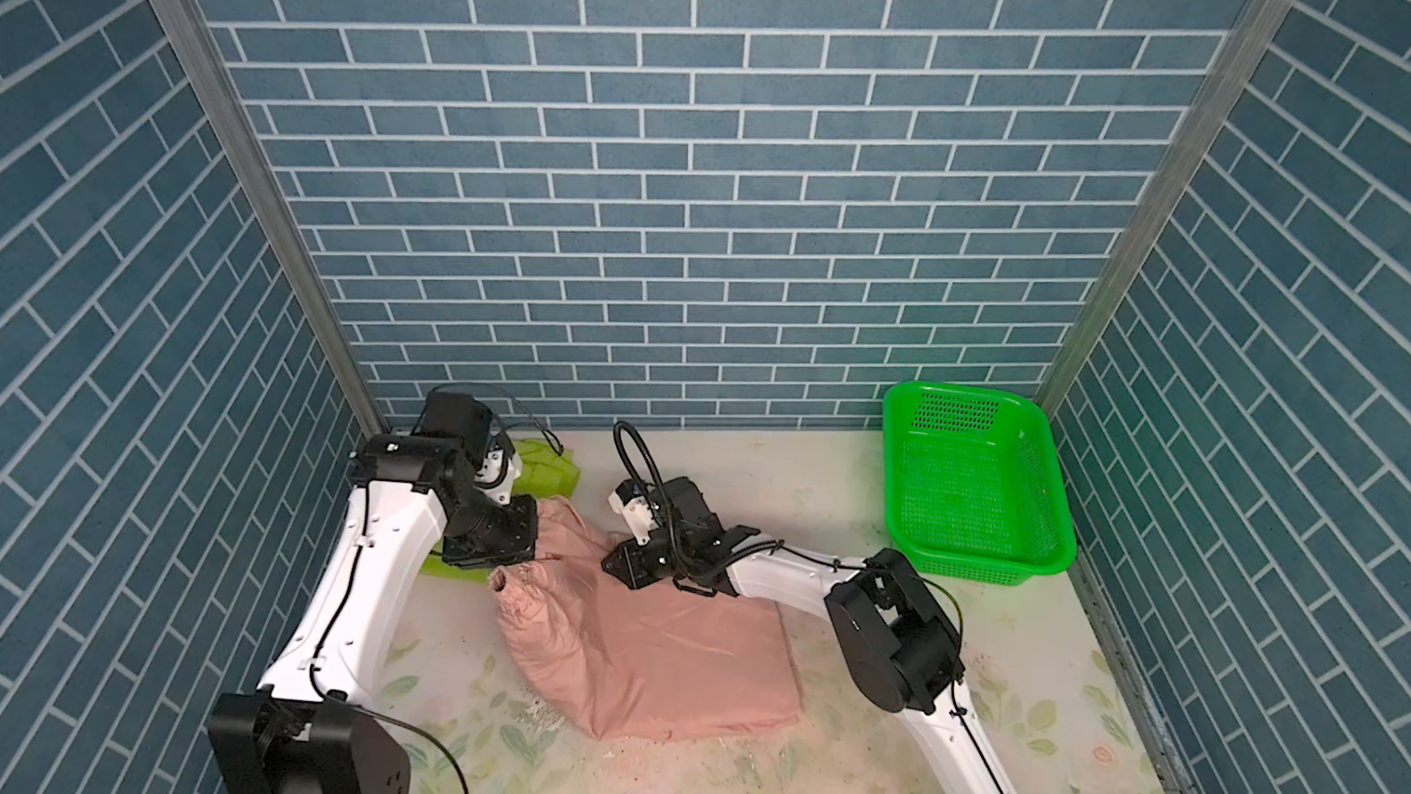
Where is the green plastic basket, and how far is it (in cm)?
(975, 478), 118.2 cm
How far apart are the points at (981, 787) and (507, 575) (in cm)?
51.0
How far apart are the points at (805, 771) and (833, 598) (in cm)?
34.4
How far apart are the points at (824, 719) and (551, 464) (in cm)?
58.9
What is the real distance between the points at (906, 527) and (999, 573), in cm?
16.6
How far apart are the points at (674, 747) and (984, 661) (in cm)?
44.9
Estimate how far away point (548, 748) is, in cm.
88.0
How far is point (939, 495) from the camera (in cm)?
115.1
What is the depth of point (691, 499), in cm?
85.1
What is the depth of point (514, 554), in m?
0.717
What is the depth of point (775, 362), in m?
1.172
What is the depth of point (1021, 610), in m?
1.015
